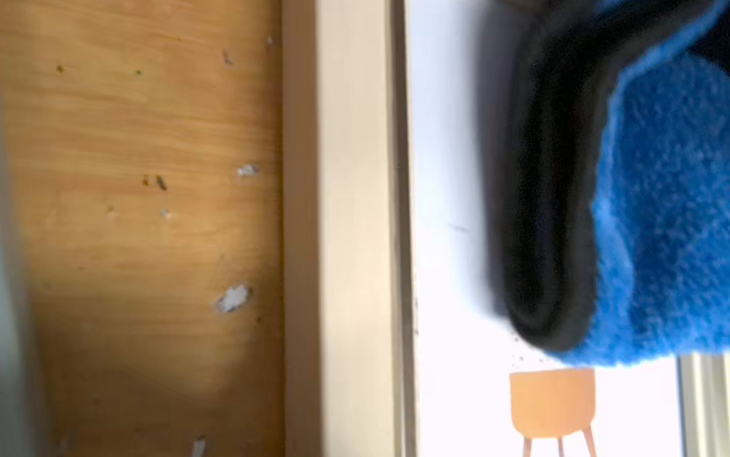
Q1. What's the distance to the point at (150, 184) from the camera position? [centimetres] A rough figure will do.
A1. 9 cm.

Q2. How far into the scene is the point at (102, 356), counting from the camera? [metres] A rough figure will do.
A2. 0.08 m.

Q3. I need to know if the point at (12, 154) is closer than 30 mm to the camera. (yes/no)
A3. No.

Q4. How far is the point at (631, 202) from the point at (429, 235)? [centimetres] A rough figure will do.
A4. 4 cm.

